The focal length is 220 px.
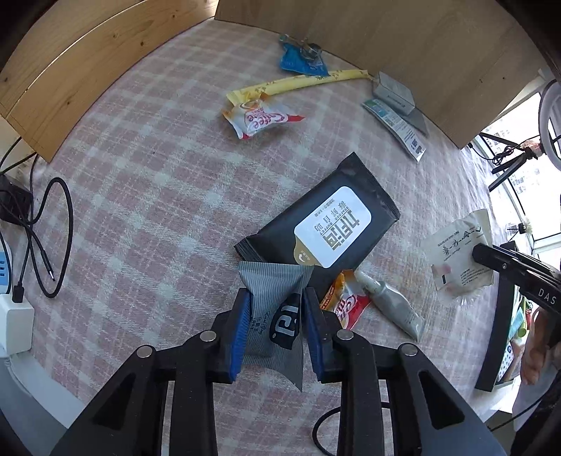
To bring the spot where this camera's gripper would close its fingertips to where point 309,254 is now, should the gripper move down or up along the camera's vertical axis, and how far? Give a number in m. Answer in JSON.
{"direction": "up", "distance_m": 0.023}

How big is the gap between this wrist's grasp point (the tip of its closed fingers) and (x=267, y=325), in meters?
0.031

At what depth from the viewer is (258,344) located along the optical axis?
103 millimetres

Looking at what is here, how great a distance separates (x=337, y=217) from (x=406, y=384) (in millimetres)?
128

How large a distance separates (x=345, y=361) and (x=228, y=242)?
0.111 meters

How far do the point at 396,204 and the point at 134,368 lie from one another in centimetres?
24.2

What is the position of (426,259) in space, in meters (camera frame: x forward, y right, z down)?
(0.197, 0.167, 0.024)

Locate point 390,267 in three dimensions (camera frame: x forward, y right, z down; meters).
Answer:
(0.180, 0.107, 0.028)

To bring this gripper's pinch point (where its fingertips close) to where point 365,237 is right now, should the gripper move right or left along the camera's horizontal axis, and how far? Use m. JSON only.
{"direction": "right", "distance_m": 0.072}

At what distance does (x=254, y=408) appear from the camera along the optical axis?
12.7cm

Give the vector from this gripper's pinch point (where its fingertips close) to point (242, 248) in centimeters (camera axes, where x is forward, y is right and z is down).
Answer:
(1.5, -2.3, -2.7)

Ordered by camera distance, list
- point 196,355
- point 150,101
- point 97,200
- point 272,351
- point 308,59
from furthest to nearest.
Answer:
point 308,59 > point 150,101 > point 97,200 > point 272,351 > point 196,355

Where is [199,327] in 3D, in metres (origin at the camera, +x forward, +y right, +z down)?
(0.132, -0.053, 0.062)

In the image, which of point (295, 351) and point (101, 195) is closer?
point (295, 351)

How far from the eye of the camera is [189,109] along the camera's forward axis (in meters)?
0.164

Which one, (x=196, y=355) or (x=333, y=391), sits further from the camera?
(x=333, y=391)

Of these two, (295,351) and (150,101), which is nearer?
(295,351)

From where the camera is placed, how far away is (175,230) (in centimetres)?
14.2

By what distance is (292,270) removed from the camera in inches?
4.15

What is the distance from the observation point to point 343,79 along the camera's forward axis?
22.5cm

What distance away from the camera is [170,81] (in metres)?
0.166

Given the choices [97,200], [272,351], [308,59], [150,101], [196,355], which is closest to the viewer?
[196,355]

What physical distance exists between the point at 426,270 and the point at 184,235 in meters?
0.239

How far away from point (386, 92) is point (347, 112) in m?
0.087

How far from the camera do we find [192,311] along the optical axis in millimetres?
133

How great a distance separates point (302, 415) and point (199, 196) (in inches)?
7.70

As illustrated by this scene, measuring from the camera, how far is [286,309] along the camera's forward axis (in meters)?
0.100
